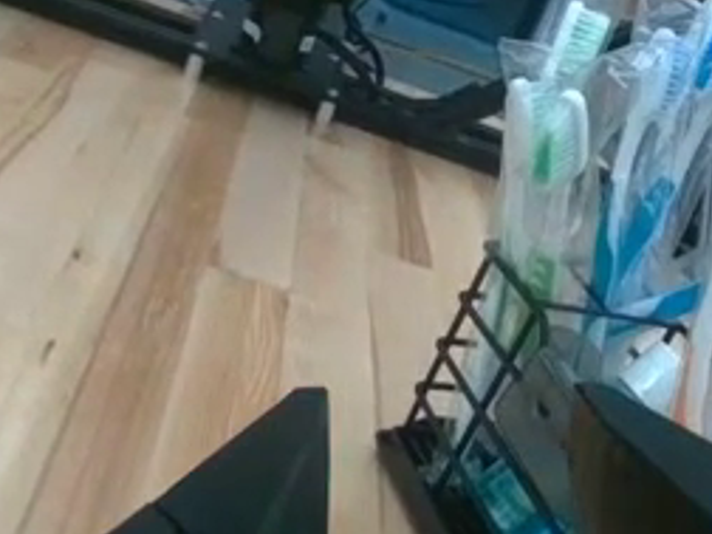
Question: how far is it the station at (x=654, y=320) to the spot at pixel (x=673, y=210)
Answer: 33 millimetres.

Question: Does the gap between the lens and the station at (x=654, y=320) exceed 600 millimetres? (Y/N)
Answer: N.

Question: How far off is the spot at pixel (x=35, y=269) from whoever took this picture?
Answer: 406 millimetres.

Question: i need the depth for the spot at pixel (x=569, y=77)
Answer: 283 millimetres.

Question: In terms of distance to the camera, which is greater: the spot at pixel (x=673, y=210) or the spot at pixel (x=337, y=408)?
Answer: The spot at pixel (x=337, y=408).

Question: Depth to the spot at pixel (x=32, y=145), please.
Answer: 506 millimetres.

